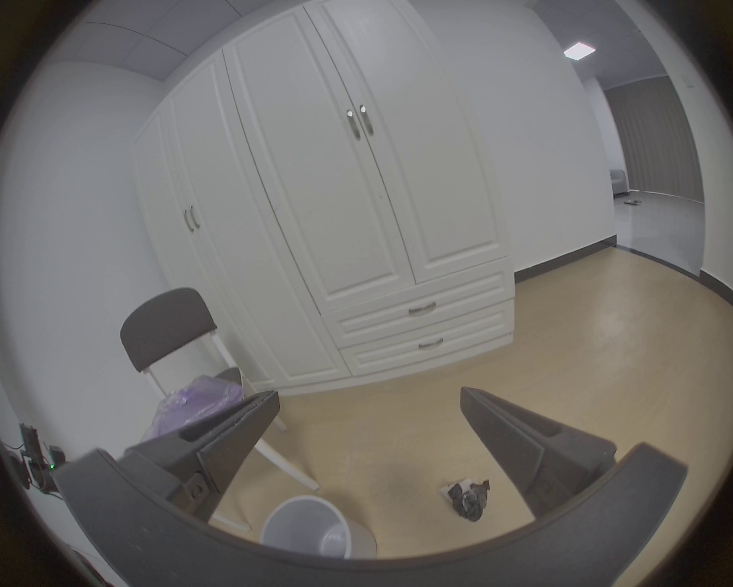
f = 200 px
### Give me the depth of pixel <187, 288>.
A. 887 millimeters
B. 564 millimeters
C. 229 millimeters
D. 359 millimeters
B

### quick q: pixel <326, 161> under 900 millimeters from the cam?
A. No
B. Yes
B

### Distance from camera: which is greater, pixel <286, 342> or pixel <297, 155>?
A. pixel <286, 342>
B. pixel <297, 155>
A

